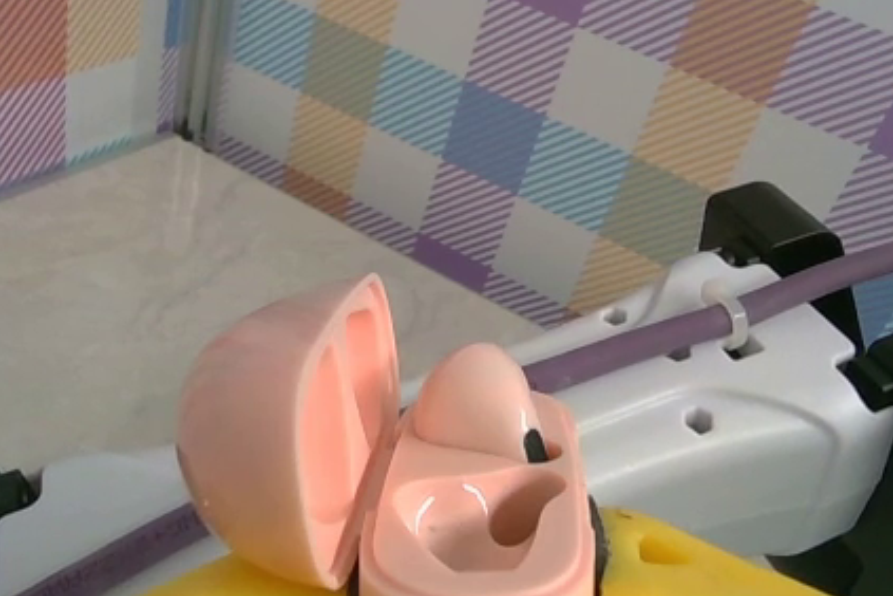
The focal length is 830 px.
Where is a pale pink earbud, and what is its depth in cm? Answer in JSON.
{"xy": [473, 406], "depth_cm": 8.6}
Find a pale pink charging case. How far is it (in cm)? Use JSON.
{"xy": [309, 478], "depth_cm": 6.6}
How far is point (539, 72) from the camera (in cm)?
76.9
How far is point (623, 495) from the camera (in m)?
0.165
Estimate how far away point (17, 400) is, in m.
0.536
